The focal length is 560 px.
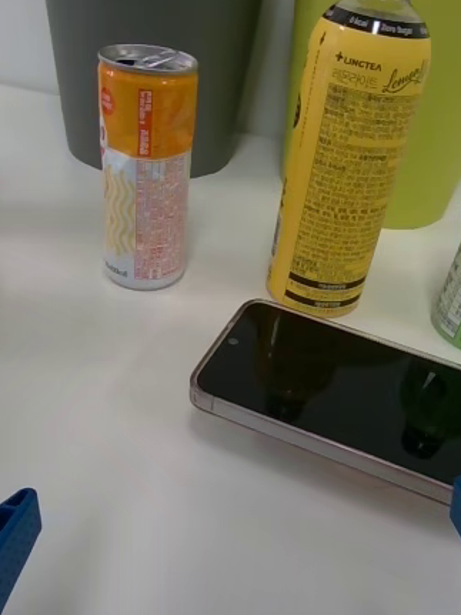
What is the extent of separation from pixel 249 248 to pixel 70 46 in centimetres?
21.8

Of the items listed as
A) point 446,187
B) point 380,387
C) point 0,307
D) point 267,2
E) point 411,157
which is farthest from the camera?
point 267,2

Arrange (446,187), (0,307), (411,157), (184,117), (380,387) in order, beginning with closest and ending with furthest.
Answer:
(380,387) < (184,117) < (0,307) < (411,157) < (446,187)

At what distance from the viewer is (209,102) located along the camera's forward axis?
0.478 metres

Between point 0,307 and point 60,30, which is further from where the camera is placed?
point 60,30

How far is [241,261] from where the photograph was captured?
1.323 ft

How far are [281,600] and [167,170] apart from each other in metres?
0.223

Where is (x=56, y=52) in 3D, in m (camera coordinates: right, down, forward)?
(-0.144, -0.211, 0.476)

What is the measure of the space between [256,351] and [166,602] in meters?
0.113

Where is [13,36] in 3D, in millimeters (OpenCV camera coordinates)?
(-233, -292, 621)

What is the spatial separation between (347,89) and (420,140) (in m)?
0.181

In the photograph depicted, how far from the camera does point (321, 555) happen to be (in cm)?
22.0

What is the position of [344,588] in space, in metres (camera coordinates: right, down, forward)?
(0.044, 0.109, 0.209)

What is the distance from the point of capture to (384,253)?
1.443ft

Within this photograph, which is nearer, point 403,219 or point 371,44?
point 371,44

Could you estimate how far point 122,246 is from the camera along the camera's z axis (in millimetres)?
339

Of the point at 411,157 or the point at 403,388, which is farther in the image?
the point at 411,157

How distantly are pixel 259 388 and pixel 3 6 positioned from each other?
0.562 meters

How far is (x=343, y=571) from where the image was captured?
0.215 meters

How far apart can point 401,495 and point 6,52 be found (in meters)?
0.621

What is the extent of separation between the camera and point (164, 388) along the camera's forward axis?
0.289 meters

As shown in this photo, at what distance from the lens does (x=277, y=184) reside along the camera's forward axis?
1.712 feet

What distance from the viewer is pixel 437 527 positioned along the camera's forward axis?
0.236m
